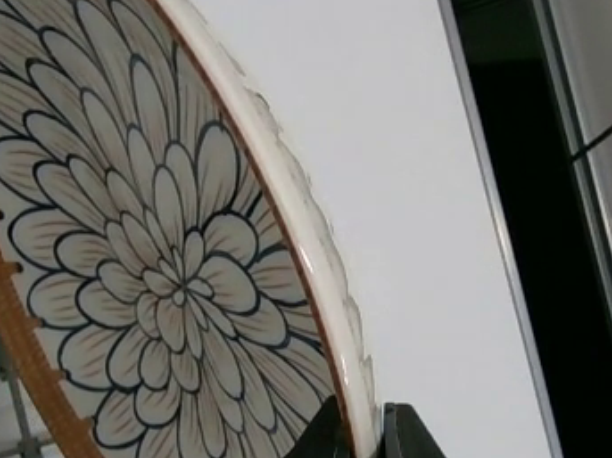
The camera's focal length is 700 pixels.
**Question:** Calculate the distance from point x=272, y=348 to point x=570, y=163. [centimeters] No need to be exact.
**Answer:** 60 centimeters.

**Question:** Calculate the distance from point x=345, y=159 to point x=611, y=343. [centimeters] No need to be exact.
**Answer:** 39 centimeters.

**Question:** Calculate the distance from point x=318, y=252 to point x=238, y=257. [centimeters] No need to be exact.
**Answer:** 7 centimeters.

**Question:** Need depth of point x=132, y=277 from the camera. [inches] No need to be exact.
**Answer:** 9 inches.

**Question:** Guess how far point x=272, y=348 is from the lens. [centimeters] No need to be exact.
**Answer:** 18 centimeters.

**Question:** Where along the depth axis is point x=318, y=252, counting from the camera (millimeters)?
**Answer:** 114 millimeters.

